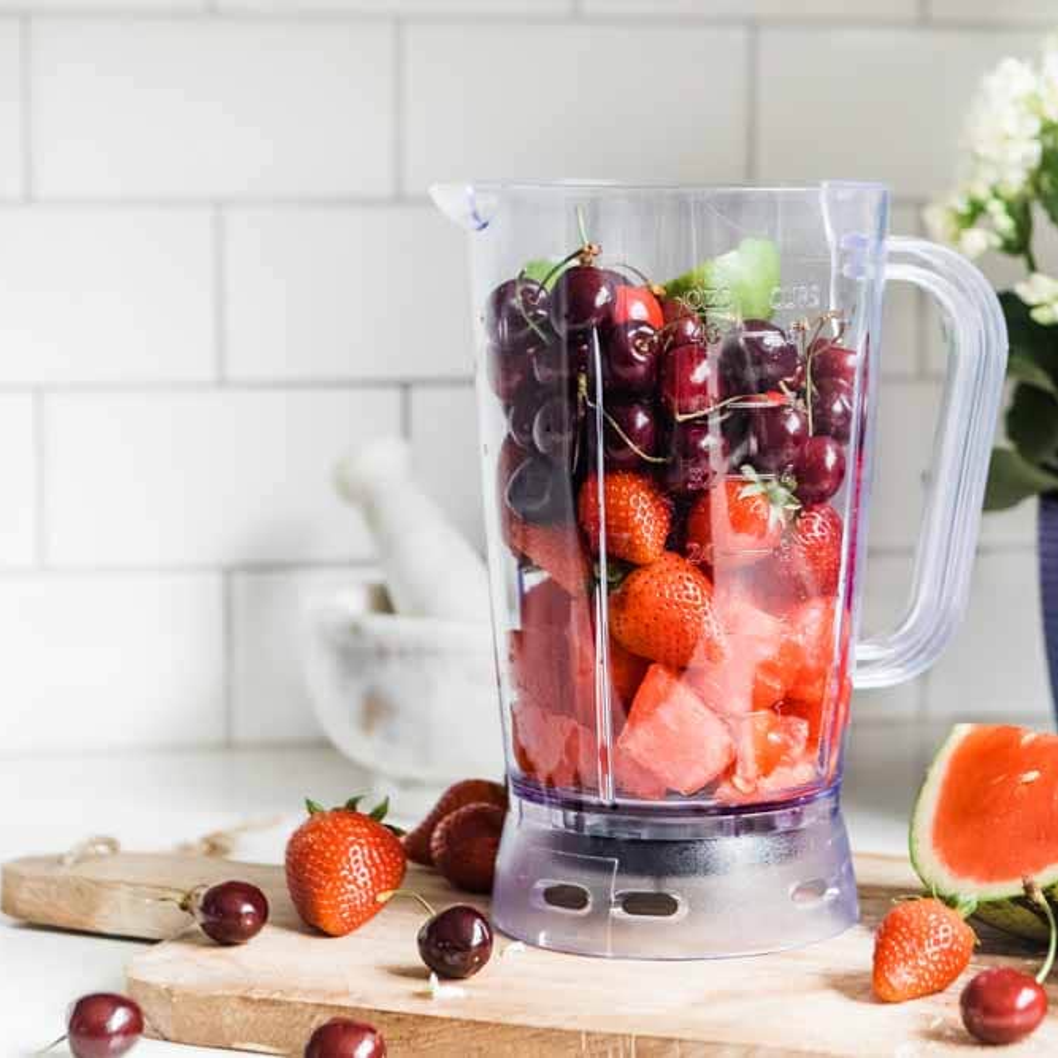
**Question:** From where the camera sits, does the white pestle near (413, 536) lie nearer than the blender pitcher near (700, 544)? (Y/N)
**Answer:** N

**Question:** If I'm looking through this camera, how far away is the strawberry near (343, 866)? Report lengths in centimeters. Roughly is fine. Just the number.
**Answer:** 97

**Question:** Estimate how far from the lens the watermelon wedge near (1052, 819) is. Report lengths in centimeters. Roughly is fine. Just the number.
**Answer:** 99

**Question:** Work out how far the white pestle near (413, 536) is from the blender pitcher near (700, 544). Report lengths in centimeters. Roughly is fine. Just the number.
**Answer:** 27

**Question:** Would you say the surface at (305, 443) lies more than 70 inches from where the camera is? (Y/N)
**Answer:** N

